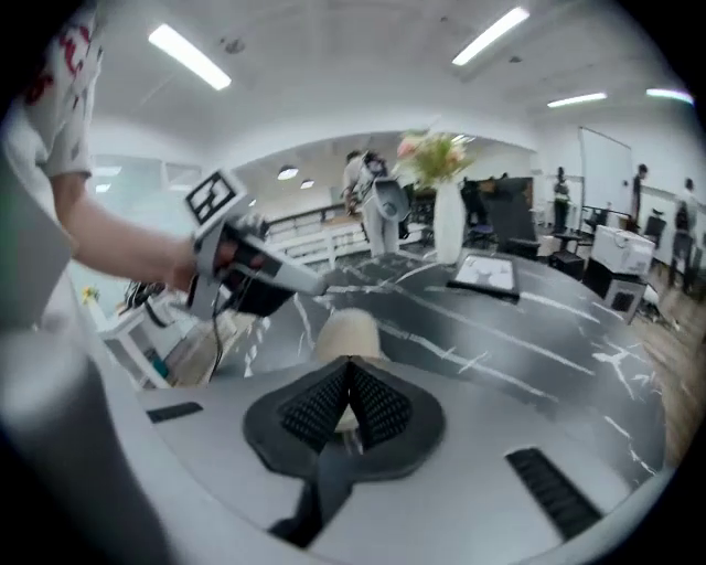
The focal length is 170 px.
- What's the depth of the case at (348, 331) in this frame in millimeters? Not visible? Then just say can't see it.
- Approx. 205 mm
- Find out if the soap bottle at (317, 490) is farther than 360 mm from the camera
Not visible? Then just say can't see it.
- can't see it
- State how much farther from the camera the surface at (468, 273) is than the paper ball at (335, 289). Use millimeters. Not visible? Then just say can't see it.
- can't see it
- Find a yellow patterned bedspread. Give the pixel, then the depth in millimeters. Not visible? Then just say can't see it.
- can't see it
